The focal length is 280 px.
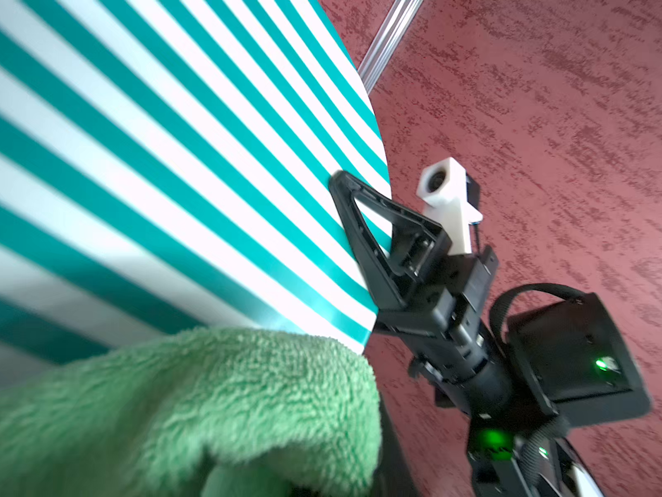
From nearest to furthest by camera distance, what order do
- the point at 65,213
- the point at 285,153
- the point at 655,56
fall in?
1. the point at 65,213
2. the point at 285,153
3. the point at 655,56

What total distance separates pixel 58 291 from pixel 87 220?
0.020m

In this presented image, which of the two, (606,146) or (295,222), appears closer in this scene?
(295,222)

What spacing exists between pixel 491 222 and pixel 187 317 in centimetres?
54.5

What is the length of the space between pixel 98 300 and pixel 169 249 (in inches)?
0.94

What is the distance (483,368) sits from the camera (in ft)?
0.597

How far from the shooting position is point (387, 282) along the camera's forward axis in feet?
0.512

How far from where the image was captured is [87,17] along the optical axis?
3.74 inches

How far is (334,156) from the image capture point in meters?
0.165

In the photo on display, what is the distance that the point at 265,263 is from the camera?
13.0 centimetres

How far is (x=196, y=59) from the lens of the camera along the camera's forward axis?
0.382 feet

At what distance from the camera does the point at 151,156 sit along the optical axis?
103 mm

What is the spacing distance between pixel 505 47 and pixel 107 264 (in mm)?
629

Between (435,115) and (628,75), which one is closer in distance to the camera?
(628,75)

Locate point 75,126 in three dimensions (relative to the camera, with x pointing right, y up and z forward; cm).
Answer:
(-7.7, 3.5, 9.1)

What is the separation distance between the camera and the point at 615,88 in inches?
15.13

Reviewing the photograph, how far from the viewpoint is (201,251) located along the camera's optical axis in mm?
112

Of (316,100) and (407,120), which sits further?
(407,120)

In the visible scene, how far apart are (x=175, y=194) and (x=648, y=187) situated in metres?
0.599

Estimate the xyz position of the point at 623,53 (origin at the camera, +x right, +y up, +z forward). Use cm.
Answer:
(43.7, 27.2, 37.4)

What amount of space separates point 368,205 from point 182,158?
10.3 centimetres

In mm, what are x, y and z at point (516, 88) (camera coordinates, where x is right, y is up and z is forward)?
(328, 265, 461)

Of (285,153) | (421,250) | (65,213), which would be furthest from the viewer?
(421,250)
